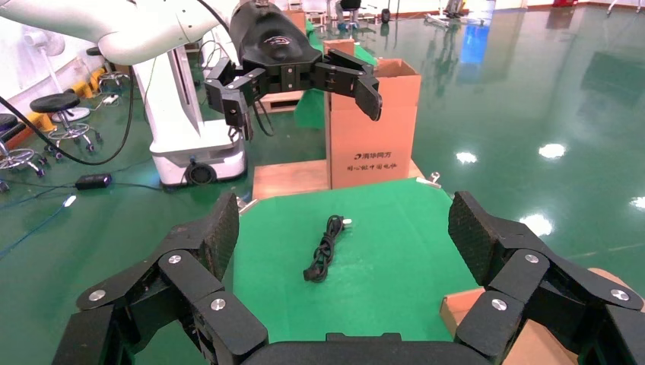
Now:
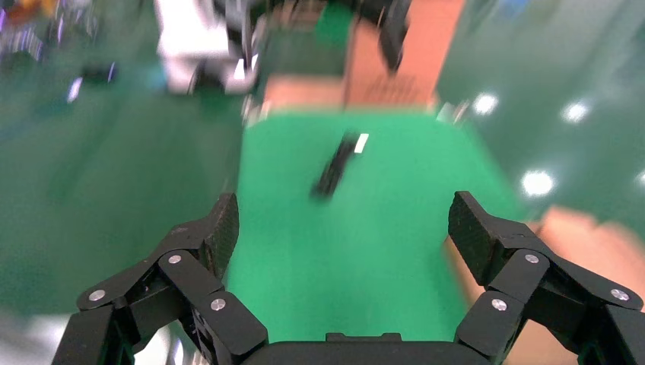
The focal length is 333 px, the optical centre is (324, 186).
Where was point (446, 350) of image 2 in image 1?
on the gripper
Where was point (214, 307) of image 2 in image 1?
on the gripper
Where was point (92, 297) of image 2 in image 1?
on the gripper
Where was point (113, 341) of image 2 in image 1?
on the gripper
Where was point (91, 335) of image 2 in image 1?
on the gripper
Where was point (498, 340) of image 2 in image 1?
on the gripper
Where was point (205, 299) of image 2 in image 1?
on the gripper
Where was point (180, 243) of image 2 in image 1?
on the gripper
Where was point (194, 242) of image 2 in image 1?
on the gripper
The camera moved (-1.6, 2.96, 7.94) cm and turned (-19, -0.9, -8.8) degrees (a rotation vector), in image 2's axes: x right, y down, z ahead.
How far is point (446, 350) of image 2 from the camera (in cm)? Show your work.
Same point in image 1: it moves with the camera, so can't triangulate
Depth by eye ~ 6.9 cm
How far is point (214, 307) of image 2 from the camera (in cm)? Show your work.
Same point in image 1: it moves with the camera, so can't triangulate
Depth by eye ~ 8.1 cm
